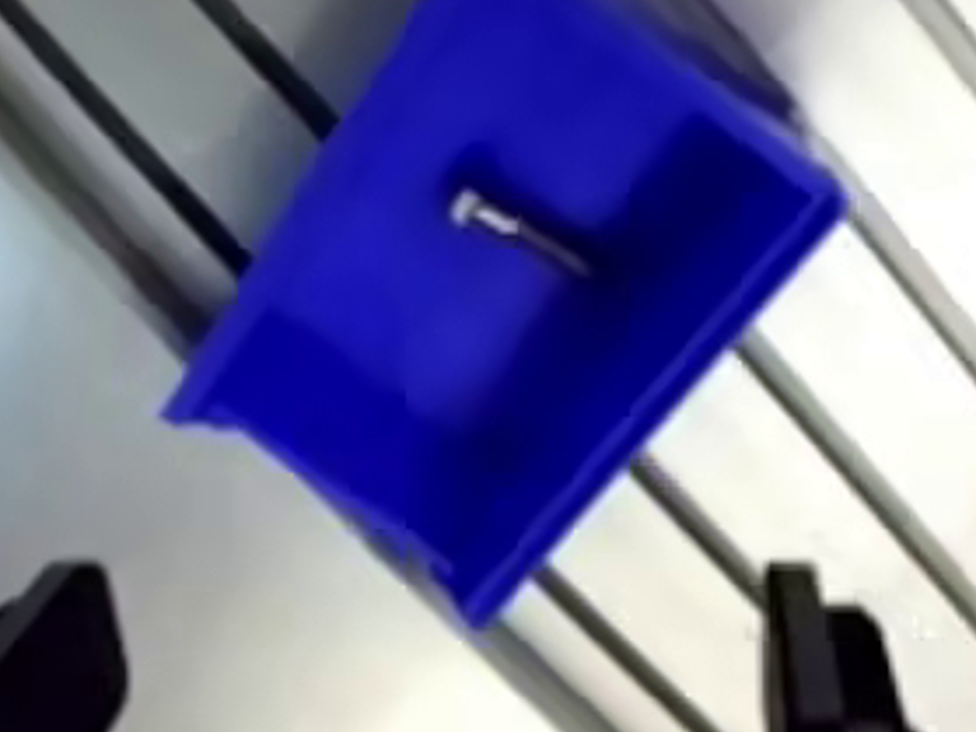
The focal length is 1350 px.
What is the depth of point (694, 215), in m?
0.365
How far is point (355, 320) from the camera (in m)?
0.389
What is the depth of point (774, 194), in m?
0.324
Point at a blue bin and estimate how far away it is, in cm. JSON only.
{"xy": [446, 373], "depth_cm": 39.6}
